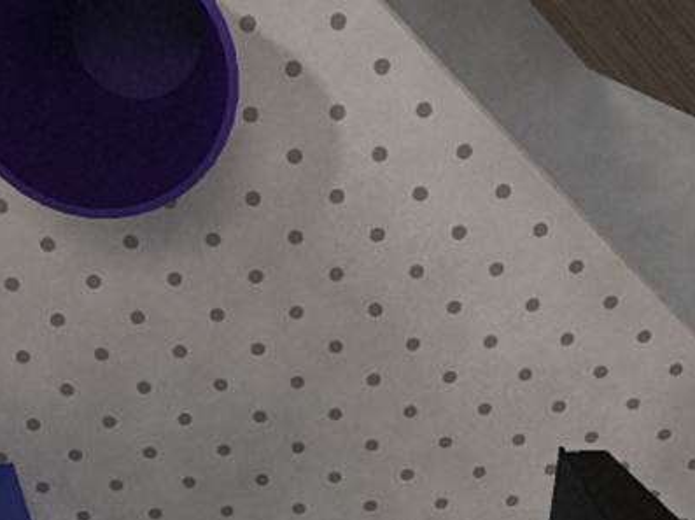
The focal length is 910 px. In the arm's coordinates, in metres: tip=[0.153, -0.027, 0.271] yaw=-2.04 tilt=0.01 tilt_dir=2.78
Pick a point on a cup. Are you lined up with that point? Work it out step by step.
Cup: pixel (95, 97)
Where the gripper would land: (248, 111)
Gap right in the image ≈ -0.059 m
Gap up in the image ≈ 0.010 m
Image right, in the arm's axes = (cos(yaw), sin(yaw)) = (cos(-2.04), sin(-2.04)) = (-0.452, -0.892)
Image up, in the arm's axes = (-sin(yaw), cos(yaw)) = (0.892, -0.452)
Move = gap right × image right + gap up × image up = -0.059 × (-0.452, -0.892) + 0.010 × (0.892, -0.452) = (0.036, 0.048) m
Target = tip + move = (0.153, -0.027) + (0.036, 0.048) = (0.189, 0.021) m
Distance to move = √(0.036² + 0.048²) = 0.060 m
Lined up (within 0.02 m)? 0.060 ≥ 0.02, so no
